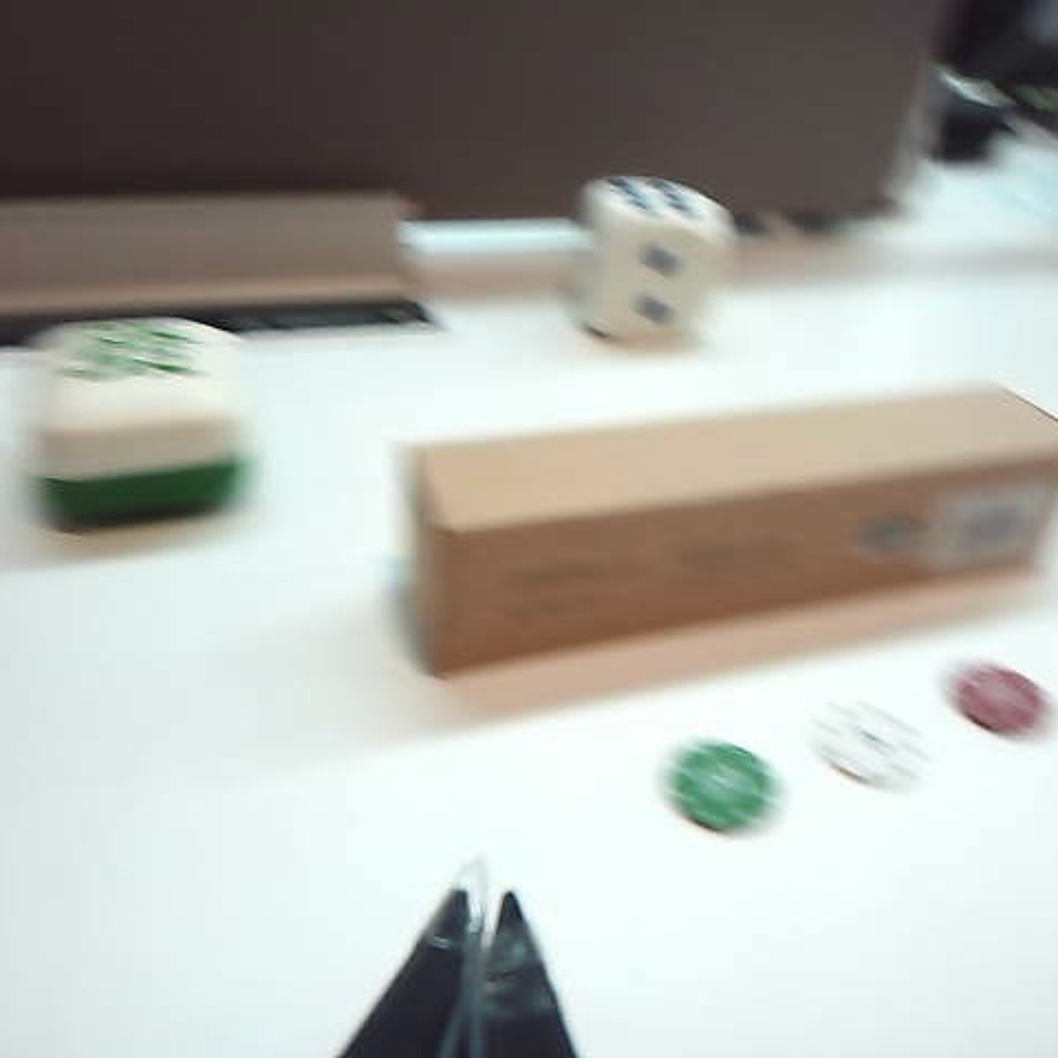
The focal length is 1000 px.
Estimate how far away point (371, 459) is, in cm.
50.1
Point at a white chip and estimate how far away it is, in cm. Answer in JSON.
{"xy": [858, 739], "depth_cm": 36.8}
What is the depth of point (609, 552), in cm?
37.2
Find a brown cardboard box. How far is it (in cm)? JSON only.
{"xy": [589, 534], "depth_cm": 36.4}
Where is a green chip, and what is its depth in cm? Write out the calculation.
Position in the image: (721, 783)
Edge pixels: (674, 763), (767, 809)
Size in the image = sqrt((767 - 674)^2 + (809 - 763)^2) = 104 px
Physical size: about 3.5 cm
Depth = focal length * physical size / size in the image = 1000 * 3.5 / 104 = 33.7 cm
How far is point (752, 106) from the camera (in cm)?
75.7
